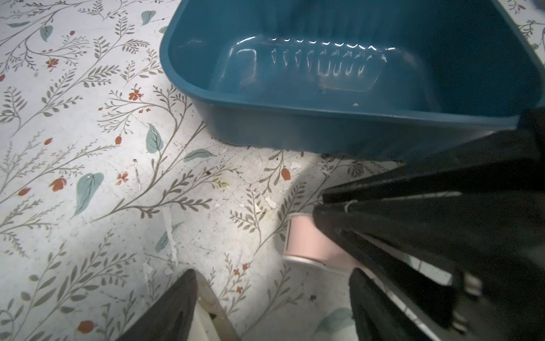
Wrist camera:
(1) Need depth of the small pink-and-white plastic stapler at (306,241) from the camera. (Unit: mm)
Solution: 109 mm.
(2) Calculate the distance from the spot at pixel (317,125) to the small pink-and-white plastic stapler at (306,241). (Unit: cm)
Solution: 6.7 cm.
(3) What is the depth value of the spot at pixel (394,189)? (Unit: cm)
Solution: 8.9 cm.
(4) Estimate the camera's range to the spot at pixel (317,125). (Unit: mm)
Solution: 122 mm.
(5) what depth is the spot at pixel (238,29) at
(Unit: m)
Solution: 0.208 m.
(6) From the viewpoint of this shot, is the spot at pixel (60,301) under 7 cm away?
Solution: Nope.
